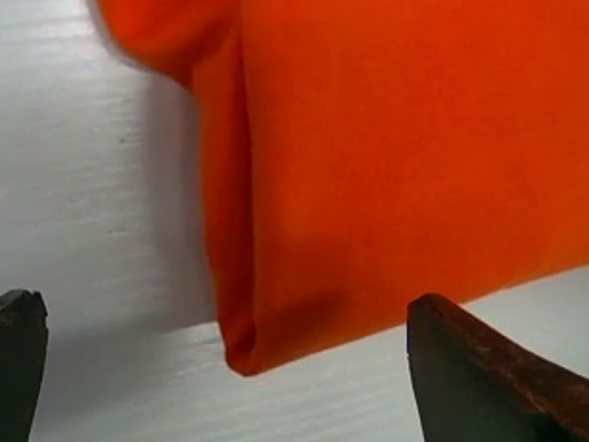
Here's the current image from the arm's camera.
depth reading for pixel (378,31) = 167 millimetres
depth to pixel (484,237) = 186 millimetres
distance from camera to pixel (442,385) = 124 millimetres
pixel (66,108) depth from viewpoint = 160 millimetres
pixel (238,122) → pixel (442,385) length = 70 millimetres
